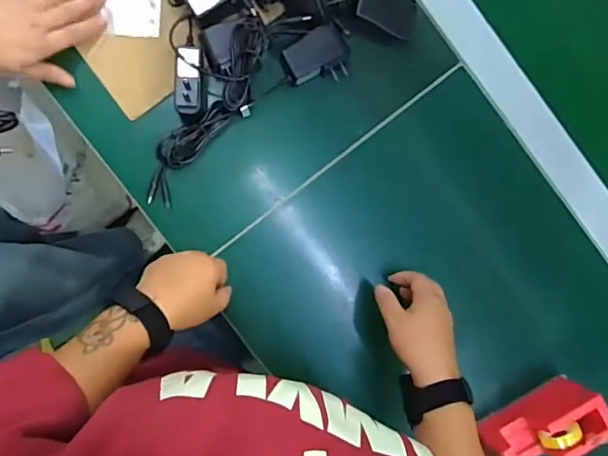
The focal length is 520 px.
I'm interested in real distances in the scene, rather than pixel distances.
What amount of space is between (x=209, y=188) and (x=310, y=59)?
18.4 cm

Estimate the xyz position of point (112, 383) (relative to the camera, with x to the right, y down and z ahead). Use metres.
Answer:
(-0.157, 0.128, 0.419)

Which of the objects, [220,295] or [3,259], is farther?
[3,259]

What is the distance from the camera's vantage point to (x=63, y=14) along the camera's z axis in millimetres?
560

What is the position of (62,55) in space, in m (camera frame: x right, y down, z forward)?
(-0.265, -0.189, 0.581)

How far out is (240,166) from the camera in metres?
0.628

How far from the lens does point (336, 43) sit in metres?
0.597

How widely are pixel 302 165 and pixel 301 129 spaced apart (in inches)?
1.84

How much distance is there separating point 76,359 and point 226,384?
0.155m

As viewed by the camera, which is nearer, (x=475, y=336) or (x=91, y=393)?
(x=91, y=393)

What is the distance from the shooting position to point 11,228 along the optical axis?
2.894 feet

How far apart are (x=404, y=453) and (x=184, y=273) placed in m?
0.253

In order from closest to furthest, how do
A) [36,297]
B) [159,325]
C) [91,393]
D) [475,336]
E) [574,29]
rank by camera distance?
[91,393]
[159,325]
[36,297]
[475,336]
[574,29]

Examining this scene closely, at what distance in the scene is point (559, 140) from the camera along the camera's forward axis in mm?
633

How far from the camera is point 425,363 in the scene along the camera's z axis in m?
0.483

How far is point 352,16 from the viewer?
1.972 feet

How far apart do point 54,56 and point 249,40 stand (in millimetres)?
212

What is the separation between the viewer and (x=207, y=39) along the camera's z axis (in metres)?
0.575

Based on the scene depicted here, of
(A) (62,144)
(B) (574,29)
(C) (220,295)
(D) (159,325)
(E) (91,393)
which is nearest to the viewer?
(E) (91,393)

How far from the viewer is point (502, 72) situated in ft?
2.091

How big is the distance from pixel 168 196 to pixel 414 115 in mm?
323

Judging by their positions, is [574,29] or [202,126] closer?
[202,126]

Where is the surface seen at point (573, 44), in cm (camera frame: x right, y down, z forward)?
(54.9, -37.2, 110.6)
